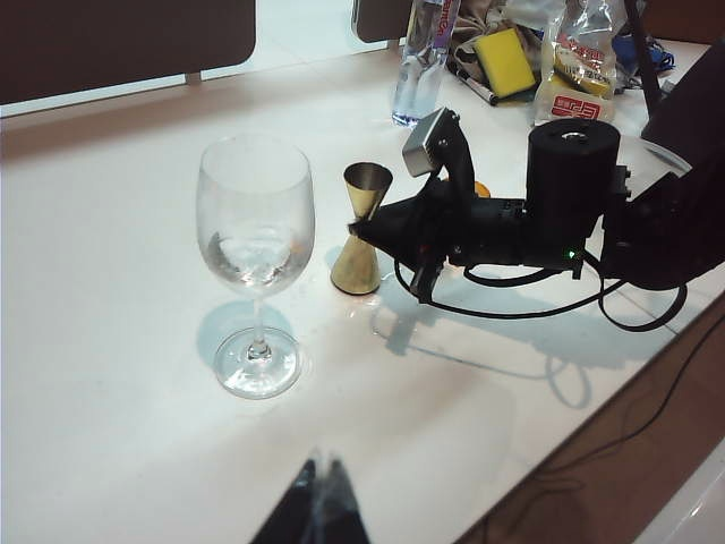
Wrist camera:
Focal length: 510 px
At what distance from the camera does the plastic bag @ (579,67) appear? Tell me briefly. 0.809 m, roughly.
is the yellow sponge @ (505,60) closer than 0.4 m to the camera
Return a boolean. false
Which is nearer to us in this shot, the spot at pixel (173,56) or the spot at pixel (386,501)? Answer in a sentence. The spot at pixel (386,501) is closest.
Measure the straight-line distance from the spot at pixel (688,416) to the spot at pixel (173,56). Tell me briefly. Estimated: 1.445 m.
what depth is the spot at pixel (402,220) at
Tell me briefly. 0.442 m or so.
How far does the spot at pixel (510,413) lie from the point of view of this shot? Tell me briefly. 0.444 m, roughly.
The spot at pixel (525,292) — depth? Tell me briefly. 0.555 m or so.
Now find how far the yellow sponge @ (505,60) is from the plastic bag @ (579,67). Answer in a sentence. I get 0.121 m.
